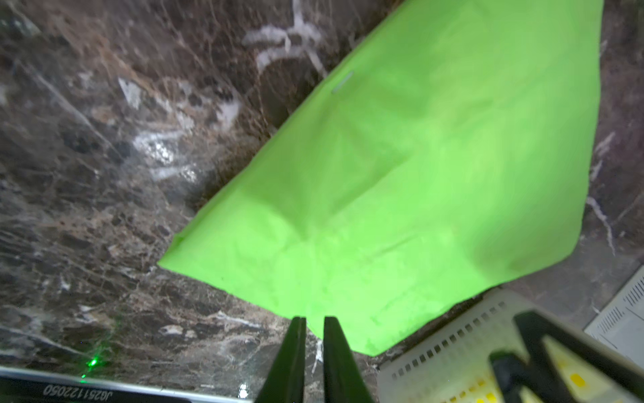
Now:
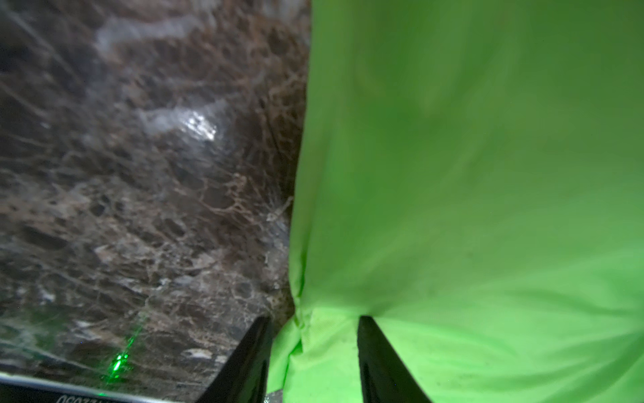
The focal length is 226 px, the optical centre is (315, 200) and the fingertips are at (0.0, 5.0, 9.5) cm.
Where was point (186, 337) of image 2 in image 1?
[164, 315]
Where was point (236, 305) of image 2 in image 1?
[202, 283]
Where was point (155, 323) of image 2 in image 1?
[141, 304]
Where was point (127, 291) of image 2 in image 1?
[125, 277]
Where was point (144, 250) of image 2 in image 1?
[141, 246]
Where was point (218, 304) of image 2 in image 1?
[189, 283]
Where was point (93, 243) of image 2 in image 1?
[108, 243]
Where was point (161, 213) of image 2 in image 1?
[156, 222]
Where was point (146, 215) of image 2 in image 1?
[146, 223]
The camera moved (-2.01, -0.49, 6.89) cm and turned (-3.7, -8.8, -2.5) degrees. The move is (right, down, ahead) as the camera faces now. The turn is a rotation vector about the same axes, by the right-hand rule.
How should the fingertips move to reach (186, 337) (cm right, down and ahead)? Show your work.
Match in image 1: (164, 315)
Lens distortion: small
Without the rotation = (164, 315) rotated by (3.7, 8.8, 2.5) degrees = (209, 283)
Shift in y = 283 - 337 = -54 px
Pixels from centre = 283 - 200 = 83 px
Depth = (focal length * move down - pixels from centre * move ahead) / shift = (226 * (-0.49) - 83 * 6.89) / (-54) = (-110.74 - 571.87) / (-54) = -682.61 / (-54) = 12.6 cm
Right of the camera ~ -7.2 cm
Down from the camera ~ 7.2 cm
Offset = (right, down, depth) - fingertips = (-7.2, 7.2, 12.6) - (0.0, 5.0, 9.5) = (-7.2, 2.2, 3.1) cm
Between the fingers? no
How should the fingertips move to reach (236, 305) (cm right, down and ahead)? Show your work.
Match in image 1: (202, 283)
Lens distortion: small
Without the rotation = (202, 283) rotated by (3.7, 8.8, 2.5) degrees = (241, 258)
Shift in y = 258 - 305 = -47 px
Pixels from centre = 258 - 200 = 58 px
Depth = (focal length * move down - pixels from centre * move ahead) / shift = (226 * (-0.49) - 58 * 6.89) / (-47) = (-110.74 - 399.62) / (-47) = -510.36 / (-47) = 10.9 cm
Right of the camera ~ -3.8 cm
Down from the camera ~ 4.7 cm
Offset = (right, down, depth) - fingertips = (-3.8, 4.7, 10.9) - (0.0, 5.0, 9.5) = (-3.8, -0.3, 1.4) cm
Between the fingers? maybe
